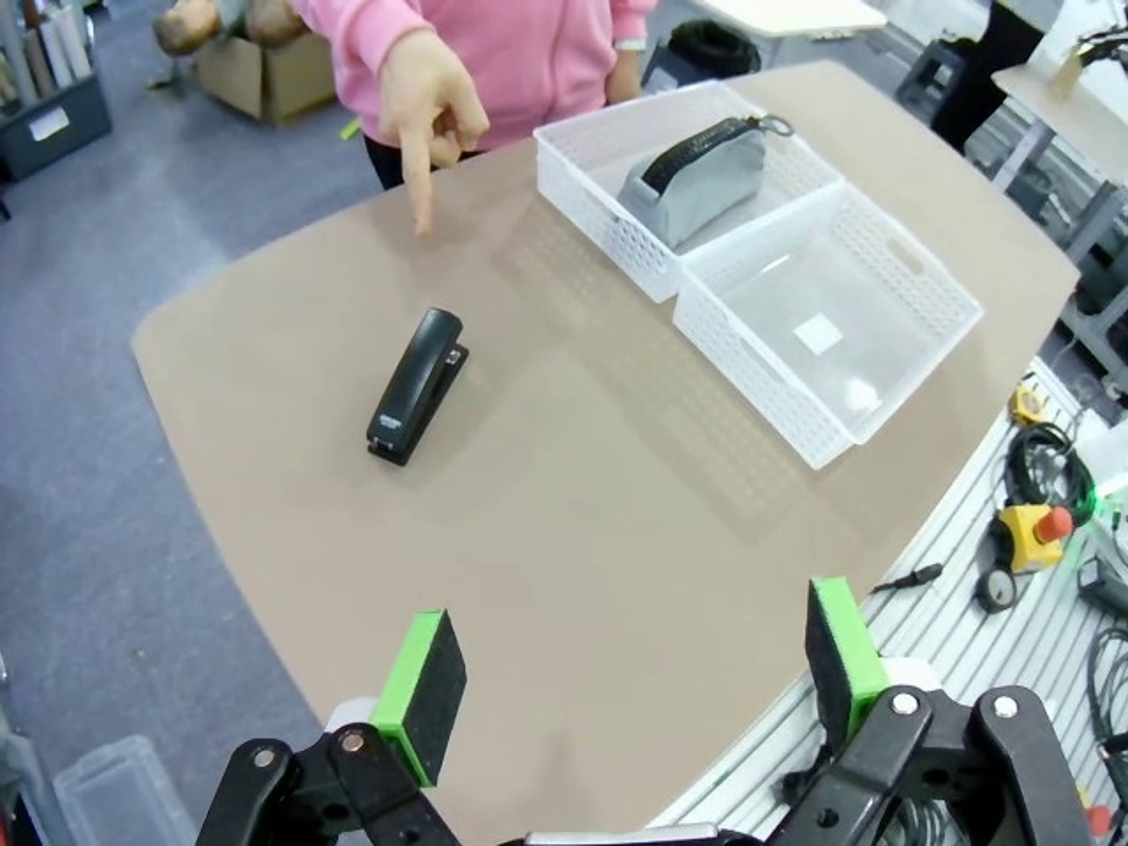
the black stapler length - 12.1 cm.
